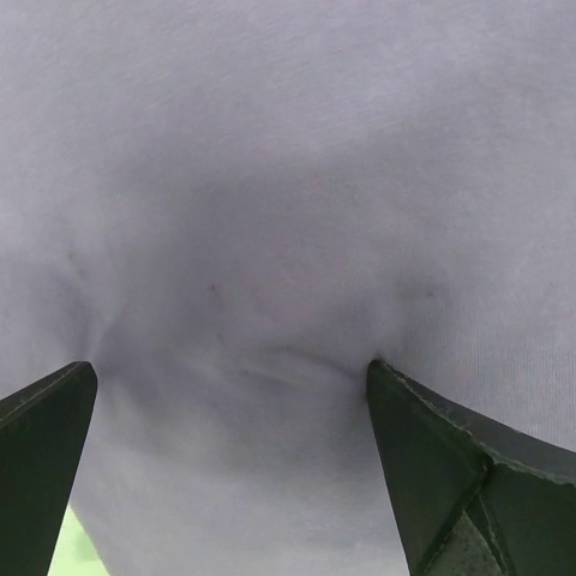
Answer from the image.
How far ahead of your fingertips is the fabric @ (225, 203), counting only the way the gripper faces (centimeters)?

3.5 centimeters.

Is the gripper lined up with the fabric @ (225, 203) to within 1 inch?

Nope.

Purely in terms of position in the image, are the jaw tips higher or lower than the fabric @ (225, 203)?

Lower.

